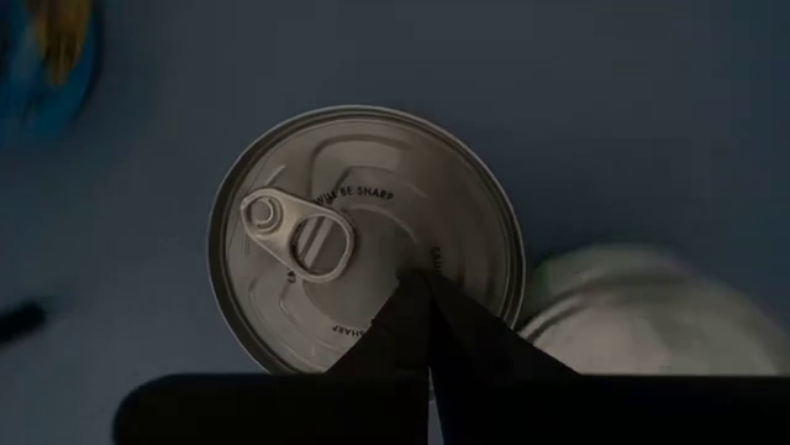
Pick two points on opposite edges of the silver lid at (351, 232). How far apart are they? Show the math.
True size ≈ 8.6 cm
Edge pixels: (209, 266), (505, 196)
Size in pixels = √((505 - 209)² + (266 - 196)²) = 304 px
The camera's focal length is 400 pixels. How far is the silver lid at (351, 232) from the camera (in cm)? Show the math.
Distance from the camera = focal length · true size / size in pixels = 400 · 8.6 / 304 = 11.3 cm
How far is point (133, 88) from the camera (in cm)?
12.7
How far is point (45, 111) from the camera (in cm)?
13.0
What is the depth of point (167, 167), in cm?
13.3
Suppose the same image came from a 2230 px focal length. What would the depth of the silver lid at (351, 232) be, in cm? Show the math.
Distance from the camera = focal length · true size / size in pixels = 2230 · 8.6 / 304 = 63.1 cm
